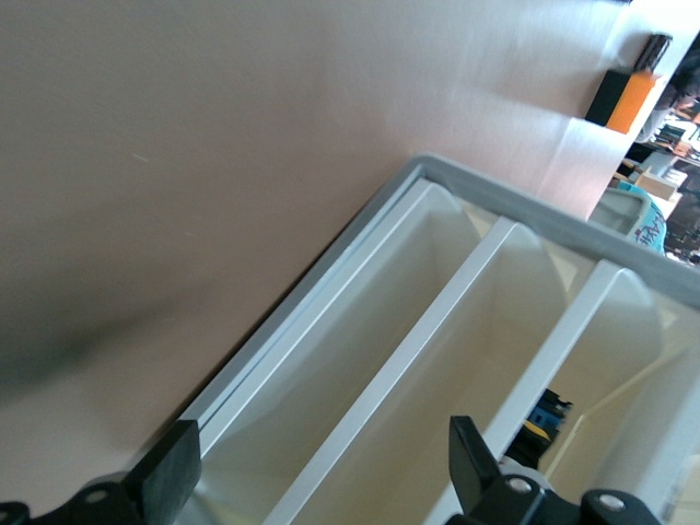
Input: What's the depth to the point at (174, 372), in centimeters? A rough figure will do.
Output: 24 centimeters.
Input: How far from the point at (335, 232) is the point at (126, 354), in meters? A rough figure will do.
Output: 0.15 meters.
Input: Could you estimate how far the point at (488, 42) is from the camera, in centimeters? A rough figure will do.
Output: 31 centimeters.
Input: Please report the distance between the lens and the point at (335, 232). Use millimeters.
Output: 289 millimeters.
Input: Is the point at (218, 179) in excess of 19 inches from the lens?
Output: No.
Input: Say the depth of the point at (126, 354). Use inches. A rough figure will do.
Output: 8 inches.
